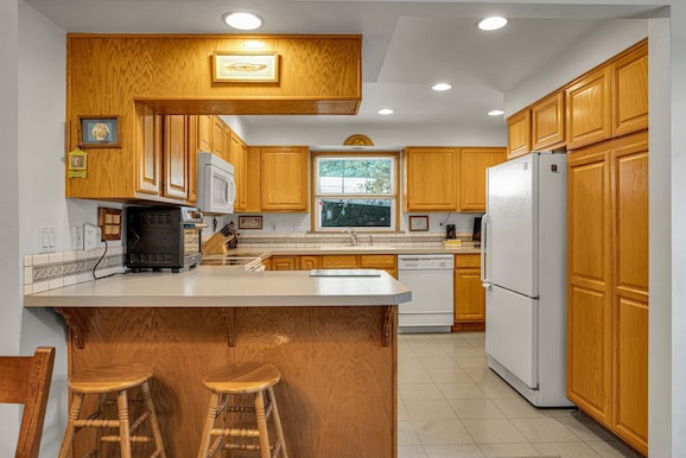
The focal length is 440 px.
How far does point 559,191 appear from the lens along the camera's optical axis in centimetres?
281

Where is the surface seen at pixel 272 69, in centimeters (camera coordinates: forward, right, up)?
(202, -33, 74)

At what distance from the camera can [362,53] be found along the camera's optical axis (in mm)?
2247

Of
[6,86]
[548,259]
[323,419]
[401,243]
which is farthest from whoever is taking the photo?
[401,243]

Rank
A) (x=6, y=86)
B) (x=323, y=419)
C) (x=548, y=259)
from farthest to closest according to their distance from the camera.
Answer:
(x=548, y=259) → (x=323, y=419) → (x=6, y=86)

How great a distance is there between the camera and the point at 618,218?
232 centimetres

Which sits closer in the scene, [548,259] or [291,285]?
[291,285]

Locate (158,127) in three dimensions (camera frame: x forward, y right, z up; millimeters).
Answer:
(2334, -984, 541)

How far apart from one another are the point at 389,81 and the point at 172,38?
1799 millimetres

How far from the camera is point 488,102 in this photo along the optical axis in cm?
421

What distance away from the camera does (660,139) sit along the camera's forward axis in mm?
1776

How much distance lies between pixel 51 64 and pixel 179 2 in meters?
0.67

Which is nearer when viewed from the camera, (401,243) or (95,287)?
(95,287)

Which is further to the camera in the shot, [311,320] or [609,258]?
[609,258]

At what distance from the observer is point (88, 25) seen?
1912mm

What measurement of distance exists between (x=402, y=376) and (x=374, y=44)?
243 cm

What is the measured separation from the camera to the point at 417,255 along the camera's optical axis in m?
4.74

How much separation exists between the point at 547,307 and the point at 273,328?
72.1 inches

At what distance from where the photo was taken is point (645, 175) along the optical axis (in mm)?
2118

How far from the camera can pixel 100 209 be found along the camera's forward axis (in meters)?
2.28

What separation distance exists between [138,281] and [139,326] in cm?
26

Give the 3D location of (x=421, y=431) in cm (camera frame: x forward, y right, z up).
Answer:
(253, 45, -116)

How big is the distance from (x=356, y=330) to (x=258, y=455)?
741mm
